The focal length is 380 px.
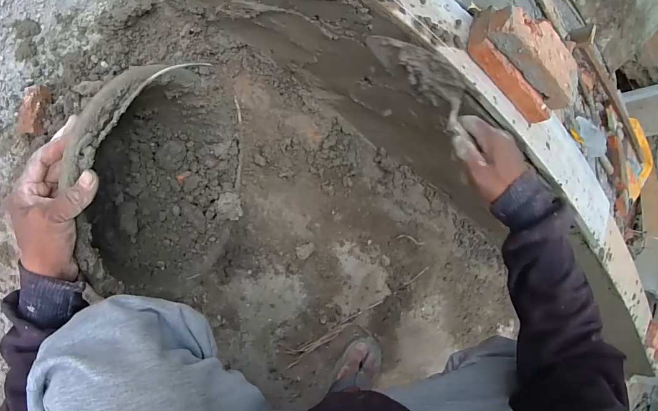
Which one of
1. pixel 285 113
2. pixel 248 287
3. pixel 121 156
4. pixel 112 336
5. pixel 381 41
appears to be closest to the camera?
pixel 112 336

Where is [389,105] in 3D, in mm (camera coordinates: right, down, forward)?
(97, -151, 573)

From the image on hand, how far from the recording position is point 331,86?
24.08 inches

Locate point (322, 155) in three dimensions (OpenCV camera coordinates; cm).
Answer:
(-1.0, -8.5, 65.3)

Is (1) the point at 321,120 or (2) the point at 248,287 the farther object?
(1) the point at 321,120

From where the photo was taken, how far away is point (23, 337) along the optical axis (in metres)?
0.22

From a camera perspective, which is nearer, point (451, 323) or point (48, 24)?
point (48, 24)

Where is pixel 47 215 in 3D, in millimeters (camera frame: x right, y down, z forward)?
(-204, 10, 225)

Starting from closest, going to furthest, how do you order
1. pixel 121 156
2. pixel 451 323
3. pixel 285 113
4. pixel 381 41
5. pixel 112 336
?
pixel 112 336 → pixel 381 41 → pixel 121 156 → pixel 285 113 → pixel 451 323

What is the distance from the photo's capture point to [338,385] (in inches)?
24.40

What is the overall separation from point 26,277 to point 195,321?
0.471ft

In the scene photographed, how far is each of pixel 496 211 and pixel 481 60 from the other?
19.9 centimetres

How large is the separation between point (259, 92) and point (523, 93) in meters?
0.42

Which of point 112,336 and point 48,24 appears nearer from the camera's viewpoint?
point 112,336

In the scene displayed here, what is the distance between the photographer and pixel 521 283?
14.50 inches

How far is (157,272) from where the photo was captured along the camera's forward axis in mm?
398

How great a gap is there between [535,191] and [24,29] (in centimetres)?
72.5

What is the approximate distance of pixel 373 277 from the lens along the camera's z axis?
710 millimetres

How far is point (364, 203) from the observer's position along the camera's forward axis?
2.302ft

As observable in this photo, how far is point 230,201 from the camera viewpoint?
0.46 meters

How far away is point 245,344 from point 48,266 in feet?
1.28

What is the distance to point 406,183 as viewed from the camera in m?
0.75

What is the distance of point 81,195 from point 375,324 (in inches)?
22.97
